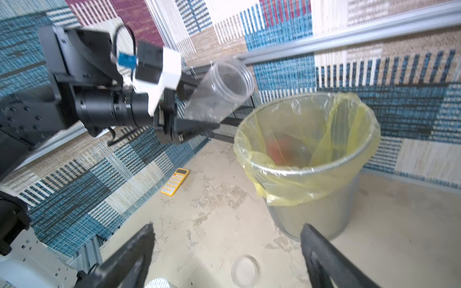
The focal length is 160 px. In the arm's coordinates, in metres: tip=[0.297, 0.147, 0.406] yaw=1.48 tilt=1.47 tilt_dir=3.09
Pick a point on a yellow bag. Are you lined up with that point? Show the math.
Yellow bag: at (344, 119)
Spot straight below the gripper: below the image
Gap right in the image ≈ 0.222 m
Gap up in the image ≈ 0.279 m
Image right, in the arm's axes = (cos(yaw), sin(yaw)) = (cos(1.48), sin(1.48)) = (0.091, 0.996)
Image up, in the arm's axes = (-sin(yaw), cos(yaw)) = (-0.996, 0.091)
Move = gap right × image right + gap up × image up = 0.222 × (0.091, 0.996) + 0.279 × (-0.996, 0.091) = (-0.258, 0.247) m
New position = tip + move = (0.297, 0.147) + (-0.258, 0.247) = (0.039, 0.394) m
Length of the move = √((-0.258)² + 0.247²) = 0.357 m
Lined up (within 0.02 m)? 0.357 ≥ 0.02, so no
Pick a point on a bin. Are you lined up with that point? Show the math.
Bin: at (312, 169)
Spot straight below the gripper: below the image
Gap right in the image ≈ 0.094 m
Gap up in the image ≈ 0.134 m
Image right, in the arm's axes = (cos(yaw), sin(yaw)) = (cos(1.48), sin(1.48)) = (0.091, 0.996)
Image up, in the arm's axes = (-sin(yaw), cos(yaw)) = (-0.996, 0.091)
Move = gap right × image right + gap up × image up = 0.094 × (0.091, 0.996) + 0.134 × (-0.996, 0.091) = (-0.125, 0.106) m
New position = tip + move = (0.297, 0.147) + (-0.125, 0.106) = (0.172, 0.253) m
Length of the move = √((-0.125)² + 0.106²) = 0.164 m
Lined up (within 0.02 m)? 0.164 ≥ 0.02, so no
